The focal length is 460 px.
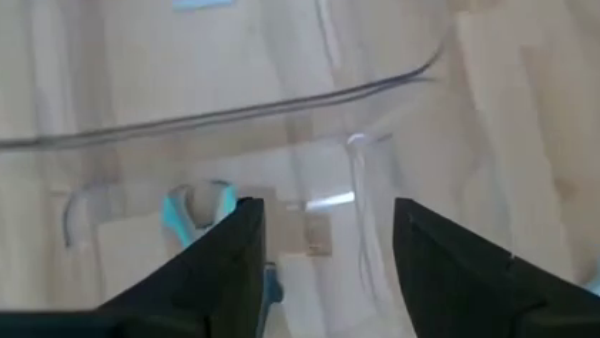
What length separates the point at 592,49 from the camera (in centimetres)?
35.0

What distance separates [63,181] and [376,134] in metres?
0.215

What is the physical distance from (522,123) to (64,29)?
33.4cm

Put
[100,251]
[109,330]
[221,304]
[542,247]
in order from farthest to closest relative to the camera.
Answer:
[542,247] → [100,251] → [221,304] → [109,330]

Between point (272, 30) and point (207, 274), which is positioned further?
point (272, 30)

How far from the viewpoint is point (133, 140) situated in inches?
12.18

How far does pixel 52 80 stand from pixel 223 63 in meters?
0.117

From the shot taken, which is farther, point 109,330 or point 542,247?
point 542,247

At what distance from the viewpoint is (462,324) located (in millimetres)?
74

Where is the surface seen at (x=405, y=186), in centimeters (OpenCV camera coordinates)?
(7.4, 1.2, 32.7)

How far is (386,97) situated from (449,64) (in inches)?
2.14

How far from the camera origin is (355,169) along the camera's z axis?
324 mm

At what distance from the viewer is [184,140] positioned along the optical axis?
0.313 meters

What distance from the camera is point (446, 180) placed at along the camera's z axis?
1.083ft

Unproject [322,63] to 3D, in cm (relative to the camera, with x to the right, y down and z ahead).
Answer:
(1.6, -7.6, 32.7)

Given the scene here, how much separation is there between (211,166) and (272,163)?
1.64 inches

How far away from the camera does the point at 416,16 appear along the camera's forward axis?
13.27 inches

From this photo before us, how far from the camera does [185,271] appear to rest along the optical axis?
7.1 centimetres

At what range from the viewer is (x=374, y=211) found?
323 millimetres

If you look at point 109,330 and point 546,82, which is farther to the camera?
point 546,82

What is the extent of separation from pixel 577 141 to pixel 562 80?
47 mm

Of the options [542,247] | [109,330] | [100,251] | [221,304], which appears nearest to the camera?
[109,330]

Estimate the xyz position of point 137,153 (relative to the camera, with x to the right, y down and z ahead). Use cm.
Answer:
(-11.0, -1.1, 30.9)
